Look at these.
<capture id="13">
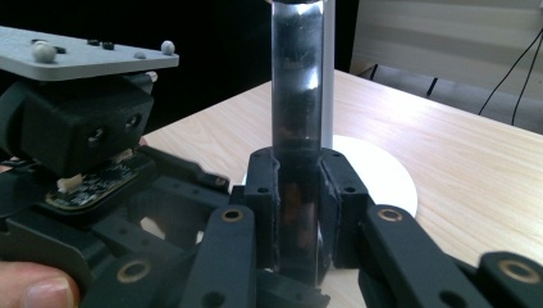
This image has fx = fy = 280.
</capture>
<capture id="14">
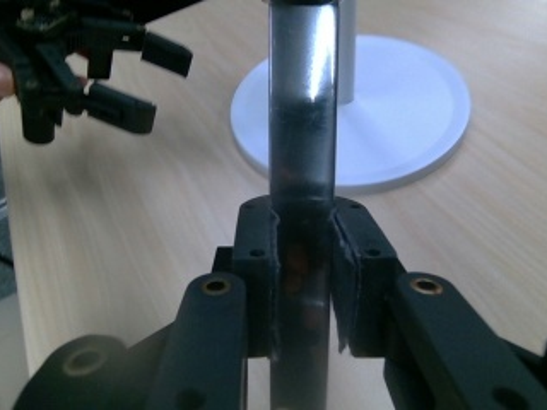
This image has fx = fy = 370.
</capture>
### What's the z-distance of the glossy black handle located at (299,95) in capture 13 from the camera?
Depth: 8.8 centimetres.

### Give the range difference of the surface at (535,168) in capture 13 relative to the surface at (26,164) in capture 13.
My estimate is 22.7 centimetres.

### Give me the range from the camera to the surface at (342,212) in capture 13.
That's 7.5 centimetres.

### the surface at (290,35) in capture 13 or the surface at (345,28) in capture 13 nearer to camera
It looks like the surface at (290,35) in capture 13 is nearer.

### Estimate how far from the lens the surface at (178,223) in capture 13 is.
14.2 centimetres, roughly.

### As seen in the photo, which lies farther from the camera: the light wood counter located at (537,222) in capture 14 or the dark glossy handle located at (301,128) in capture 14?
I think the light wood counter.

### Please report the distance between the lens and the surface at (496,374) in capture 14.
Approximately 4.9 centimetres.

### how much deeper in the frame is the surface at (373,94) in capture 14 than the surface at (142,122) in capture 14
10.1 centimetres more distance.

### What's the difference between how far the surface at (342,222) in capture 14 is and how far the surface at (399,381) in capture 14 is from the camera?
Around 2.2 centimetres, I think.

